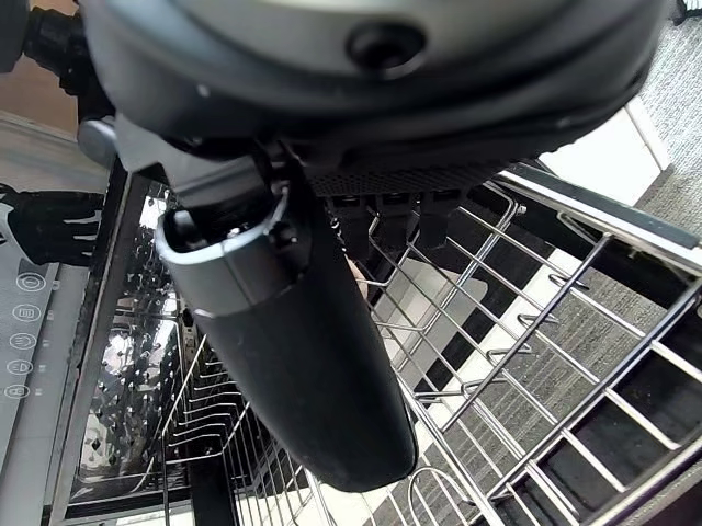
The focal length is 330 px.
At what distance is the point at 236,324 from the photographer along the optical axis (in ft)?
0.192

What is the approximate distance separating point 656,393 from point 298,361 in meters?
0.177

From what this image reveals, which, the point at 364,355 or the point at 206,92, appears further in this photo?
the point at 364,355

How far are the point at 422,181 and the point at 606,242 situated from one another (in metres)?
0.122

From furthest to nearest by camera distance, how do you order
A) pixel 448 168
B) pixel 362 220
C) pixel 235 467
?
1. pixel 235 467
2. pixel 362 220
3. pixel 448 168

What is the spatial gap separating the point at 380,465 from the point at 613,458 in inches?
5.80

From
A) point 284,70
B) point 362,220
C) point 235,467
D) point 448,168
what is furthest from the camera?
point 235,467

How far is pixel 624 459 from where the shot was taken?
0.504 ft

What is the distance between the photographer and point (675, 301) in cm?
15.3

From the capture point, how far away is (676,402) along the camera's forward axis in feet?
0.473

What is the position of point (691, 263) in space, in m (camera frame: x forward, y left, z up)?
(0.122, -0.127, 0.004)

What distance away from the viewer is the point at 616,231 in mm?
138

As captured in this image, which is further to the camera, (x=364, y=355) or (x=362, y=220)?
(x=362, y=220)

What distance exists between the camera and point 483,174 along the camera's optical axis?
0.229ft

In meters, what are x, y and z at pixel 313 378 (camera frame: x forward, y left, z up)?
(0.065, 0.007, -0.021)

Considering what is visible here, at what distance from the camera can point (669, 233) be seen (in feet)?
0.415

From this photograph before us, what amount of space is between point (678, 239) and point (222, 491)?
57.0cm

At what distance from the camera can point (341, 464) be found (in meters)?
0.079

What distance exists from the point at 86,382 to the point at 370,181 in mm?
317

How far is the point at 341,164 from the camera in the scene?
58 millimetres

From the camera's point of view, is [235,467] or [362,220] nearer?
[362,220]

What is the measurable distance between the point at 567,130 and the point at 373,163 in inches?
1.18

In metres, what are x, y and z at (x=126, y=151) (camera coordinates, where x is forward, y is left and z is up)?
(0.054, 0.037, 0.020)
